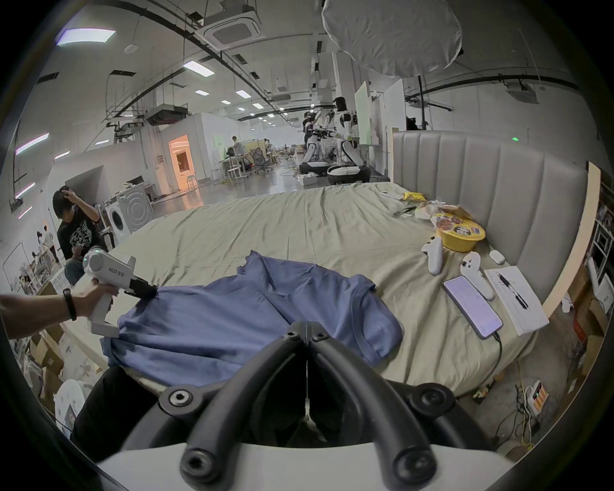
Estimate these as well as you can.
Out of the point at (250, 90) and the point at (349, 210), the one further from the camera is the point at (250, 90).
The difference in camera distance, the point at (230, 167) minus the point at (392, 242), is 5.08m.
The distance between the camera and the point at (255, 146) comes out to 5.86m.
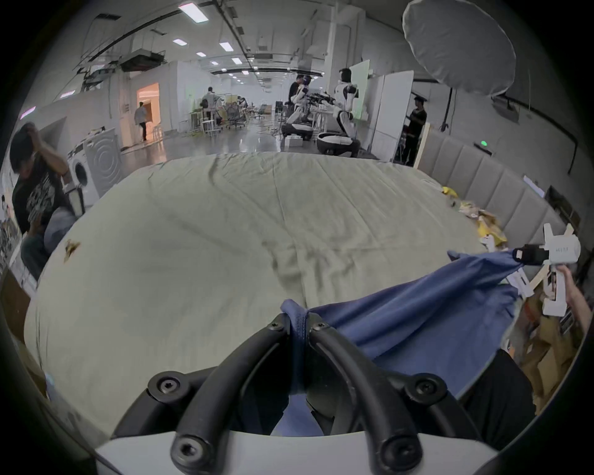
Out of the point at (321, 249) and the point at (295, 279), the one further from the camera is the point at (321, 249).
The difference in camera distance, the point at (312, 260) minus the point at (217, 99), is -3.89m.
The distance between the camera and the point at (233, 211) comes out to 0.43m.
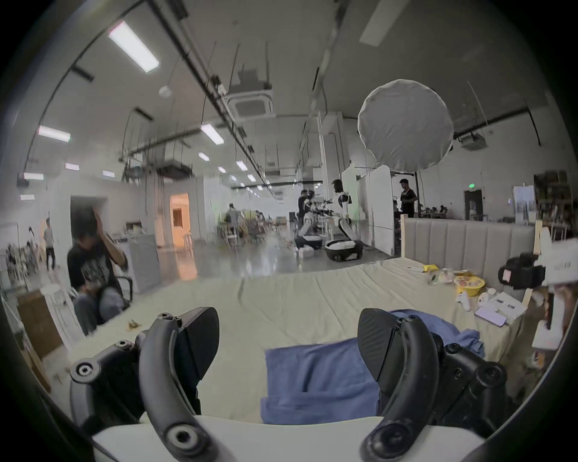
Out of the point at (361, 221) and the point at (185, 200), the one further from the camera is the point at (185, 200).
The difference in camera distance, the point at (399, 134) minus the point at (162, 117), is -3.28m.
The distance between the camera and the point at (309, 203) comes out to 4.27m.
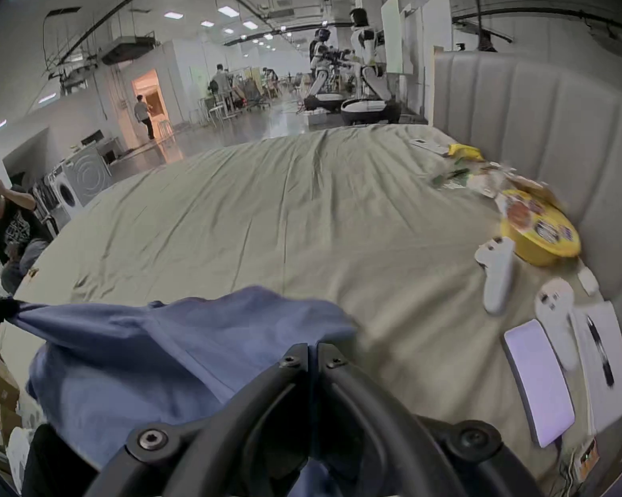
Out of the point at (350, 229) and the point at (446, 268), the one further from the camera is the point at (350, 229).
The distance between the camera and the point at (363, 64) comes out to 1.93m.
